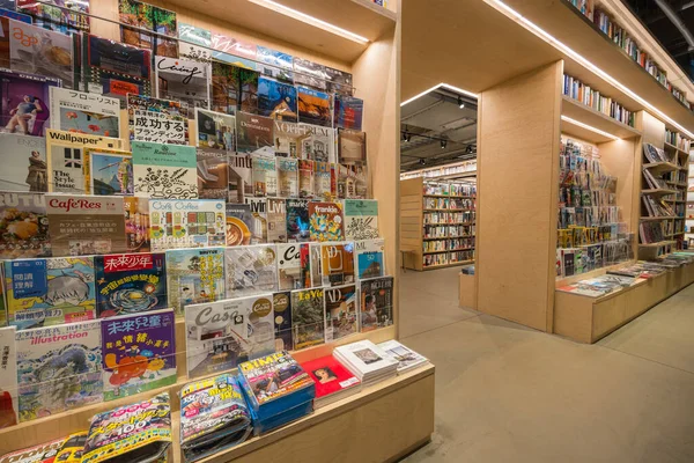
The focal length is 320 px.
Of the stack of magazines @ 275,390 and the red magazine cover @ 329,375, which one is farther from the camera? the red magazine cover
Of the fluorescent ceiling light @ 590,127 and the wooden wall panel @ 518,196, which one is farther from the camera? the fluorescent ceiling light
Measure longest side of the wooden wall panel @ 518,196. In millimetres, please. 2011 millimetres
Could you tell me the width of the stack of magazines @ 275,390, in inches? 8.8 inches
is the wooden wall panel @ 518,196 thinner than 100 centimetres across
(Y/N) Y
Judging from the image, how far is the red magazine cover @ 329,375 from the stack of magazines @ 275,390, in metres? 0.242 metres
